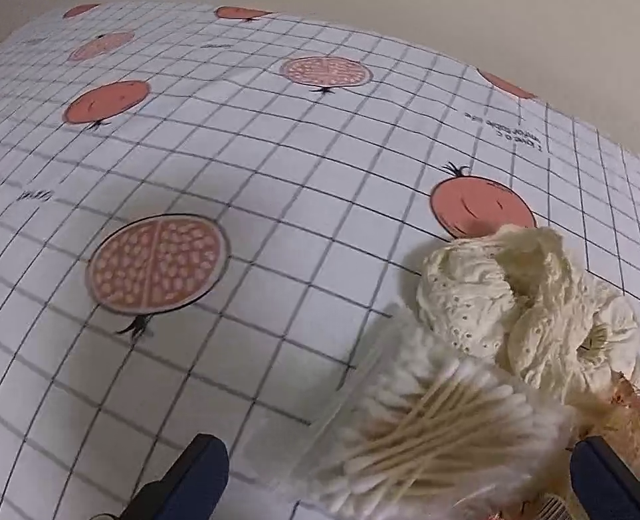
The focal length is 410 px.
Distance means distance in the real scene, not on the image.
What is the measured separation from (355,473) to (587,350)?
11.6cm

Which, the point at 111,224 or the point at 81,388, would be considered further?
the point at 111,224

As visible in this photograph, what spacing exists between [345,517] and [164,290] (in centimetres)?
12.2

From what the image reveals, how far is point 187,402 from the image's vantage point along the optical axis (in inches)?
5.77

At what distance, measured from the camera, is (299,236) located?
201 mm

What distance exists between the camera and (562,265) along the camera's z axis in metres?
0.15

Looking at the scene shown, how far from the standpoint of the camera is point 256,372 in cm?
15.7

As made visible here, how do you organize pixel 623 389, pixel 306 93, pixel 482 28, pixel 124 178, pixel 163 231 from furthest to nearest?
pixel 482 28, pixel 306 93, pixel 124 178, pixel 163 231, pixel 623 389

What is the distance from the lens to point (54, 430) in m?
0.13

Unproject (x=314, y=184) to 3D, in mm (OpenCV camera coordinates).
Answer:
(-4, -42, 225)

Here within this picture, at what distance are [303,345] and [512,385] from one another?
84mm

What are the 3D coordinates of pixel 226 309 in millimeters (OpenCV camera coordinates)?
(-41, 20, 173)

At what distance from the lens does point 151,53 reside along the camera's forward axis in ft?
1.07

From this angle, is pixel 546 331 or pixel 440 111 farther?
pixel 440 111

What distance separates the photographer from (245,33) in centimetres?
35.7

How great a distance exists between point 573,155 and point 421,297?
0.771 ft

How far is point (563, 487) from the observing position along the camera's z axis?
10.7cm

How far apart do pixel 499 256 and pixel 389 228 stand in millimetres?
59

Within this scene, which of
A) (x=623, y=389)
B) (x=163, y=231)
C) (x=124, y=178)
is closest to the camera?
(x=623, y=389)

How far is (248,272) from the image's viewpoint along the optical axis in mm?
186

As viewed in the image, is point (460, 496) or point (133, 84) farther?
point (133, 84)

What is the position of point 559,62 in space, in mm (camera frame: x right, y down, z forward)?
(231, -217, 336)

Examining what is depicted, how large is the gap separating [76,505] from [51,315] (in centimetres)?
8.7
